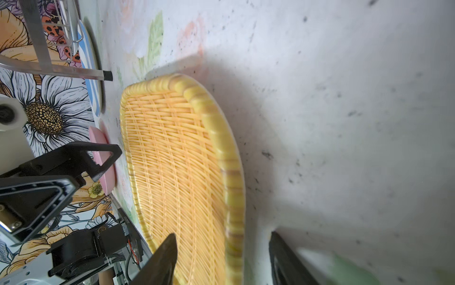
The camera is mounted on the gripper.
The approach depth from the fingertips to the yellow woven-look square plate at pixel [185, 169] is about five centimetres.
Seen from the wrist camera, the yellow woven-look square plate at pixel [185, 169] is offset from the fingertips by three centimetres left.
